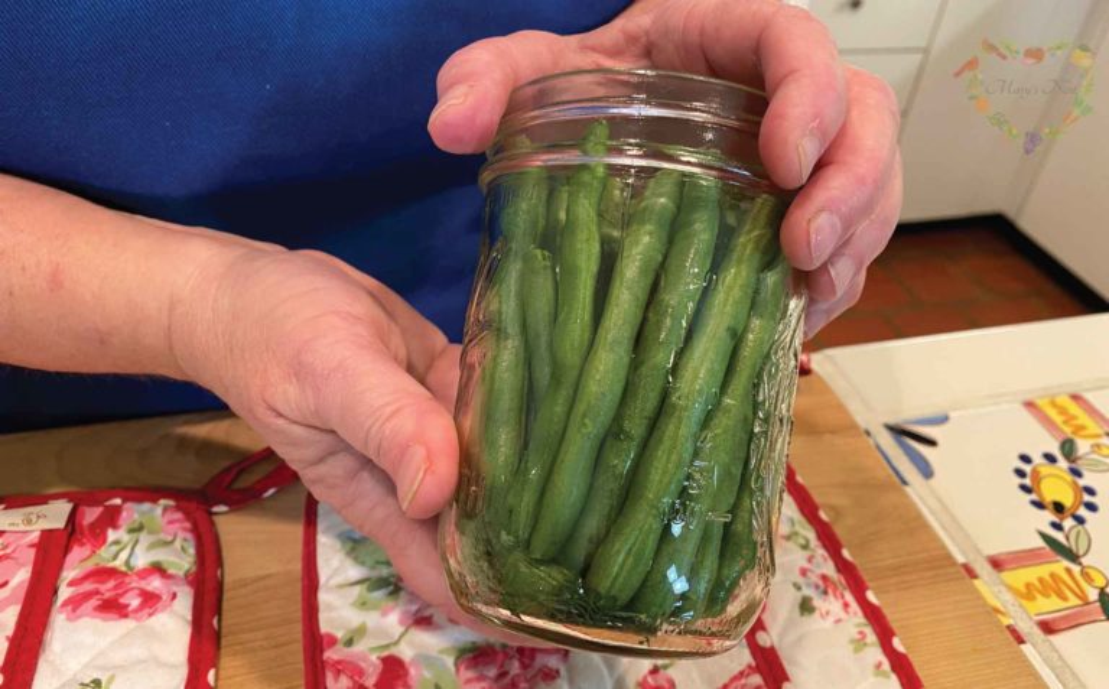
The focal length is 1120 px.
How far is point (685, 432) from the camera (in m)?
0.233
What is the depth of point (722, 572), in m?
0.242
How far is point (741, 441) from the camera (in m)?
0.241
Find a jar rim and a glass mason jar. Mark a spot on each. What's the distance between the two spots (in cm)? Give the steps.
Jar rim: pixel (659, 78), depth ≈ 25.5 cm
Glass mason jar: pixel (627, 369), depth ≈ 23.7 cm
Offset in the image plane ≈ 6.6 cm
Depth offset = 25.5 - 23.7 = 1.8 cm
Distance = √(offset in the image plane² + depth offset²) = √(6.6² + 1.8²) = 6.8 cm
